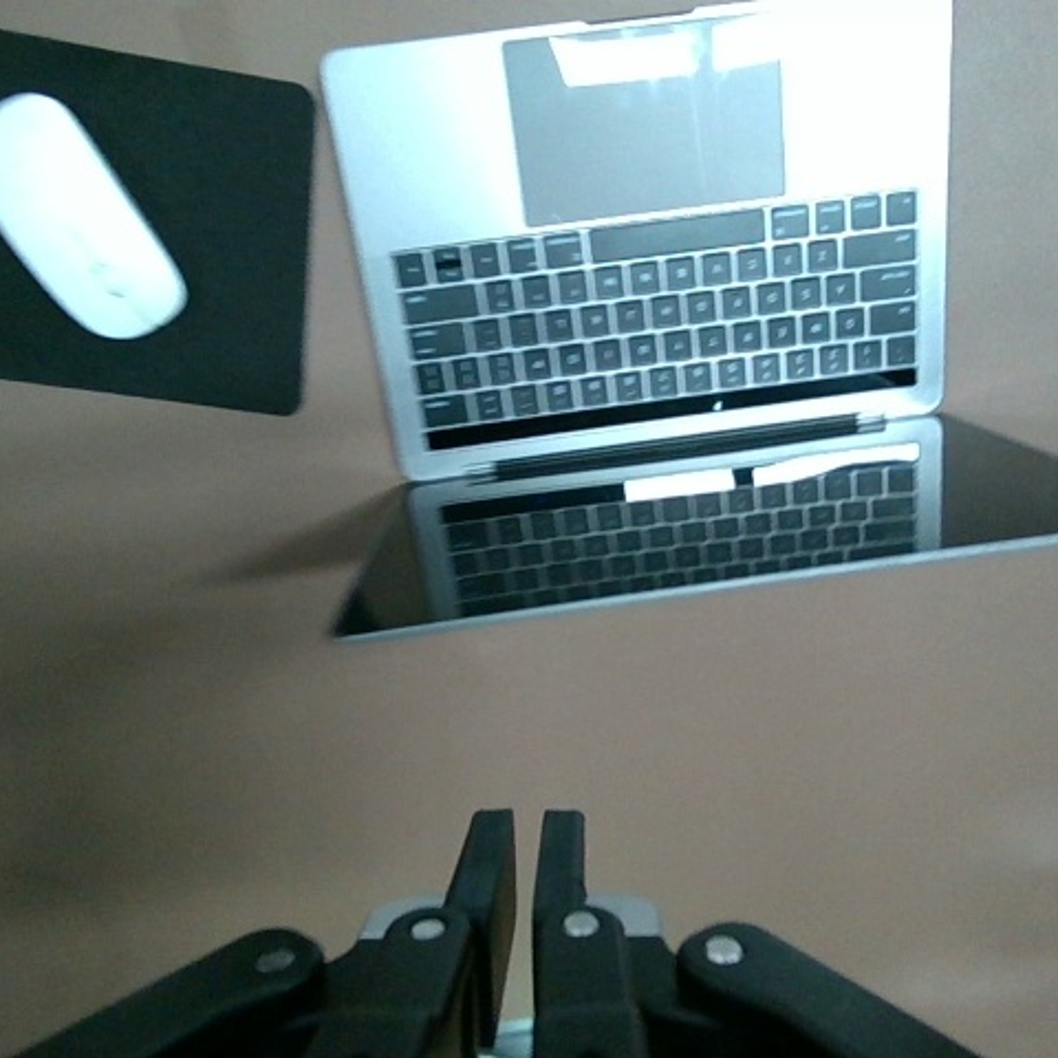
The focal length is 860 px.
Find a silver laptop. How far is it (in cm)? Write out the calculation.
Position in the image: (653, 236)
Endpoints: (362, 272), (944, 205)
Apparent span = √((944 - 362)² + (272 - 205)²) = 586 px
Real span ≈ 30.2 cm
Distance from the camera = focal length × real span / apparent span = 860 × 30.2 / 586 = 44.3 cm
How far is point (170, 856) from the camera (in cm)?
54.4
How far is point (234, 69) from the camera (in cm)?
39.9
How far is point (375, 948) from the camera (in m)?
0.114
